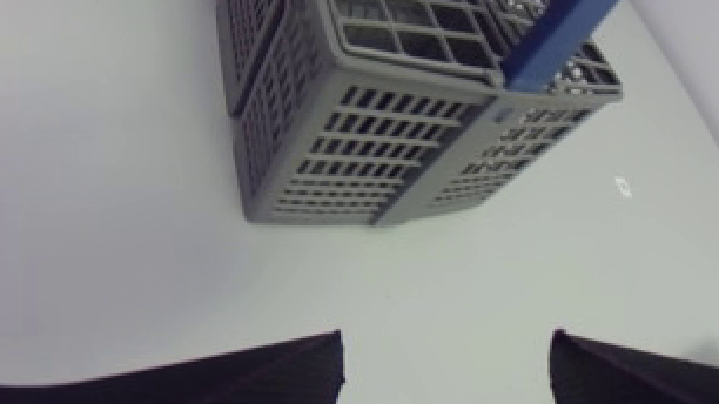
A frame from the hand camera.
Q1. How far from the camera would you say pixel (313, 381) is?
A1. 10.2 cm

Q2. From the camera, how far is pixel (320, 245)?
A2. 26.0 cm

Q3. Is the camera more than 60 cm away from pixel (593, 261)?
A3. no

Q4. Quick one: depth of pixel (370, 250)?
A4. 27.1 cm

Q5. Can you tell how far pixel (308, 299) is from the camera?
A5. 24.4 cm

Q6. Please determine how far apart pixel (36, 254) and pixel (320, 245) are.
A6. 13.6 cm

